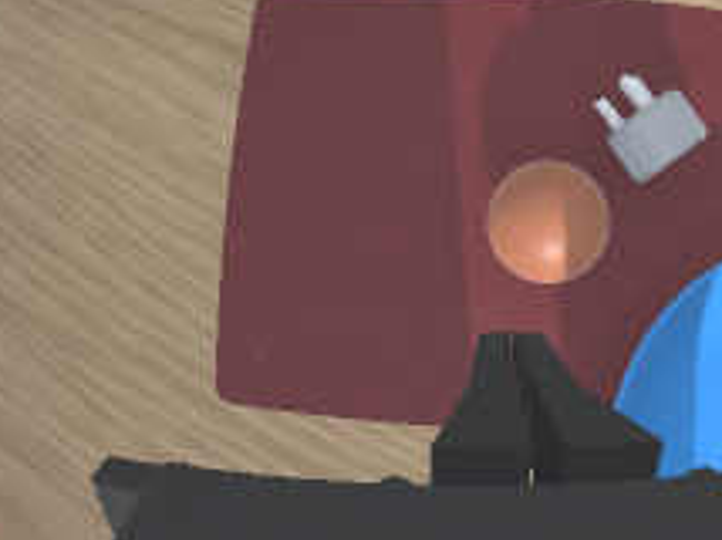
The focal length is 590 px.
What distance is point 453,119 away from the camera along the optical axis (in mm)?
299

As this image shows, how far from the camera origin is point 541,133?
0.948 feet

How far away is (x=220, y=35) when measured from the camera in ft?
1.08

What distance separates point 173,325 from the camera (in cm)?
32.8

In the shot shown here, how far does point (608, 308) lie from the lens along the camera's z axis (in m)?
0.28

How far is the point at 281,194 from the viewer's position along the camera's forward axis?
0.32m

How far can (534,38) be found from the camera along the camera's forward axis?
291 mm
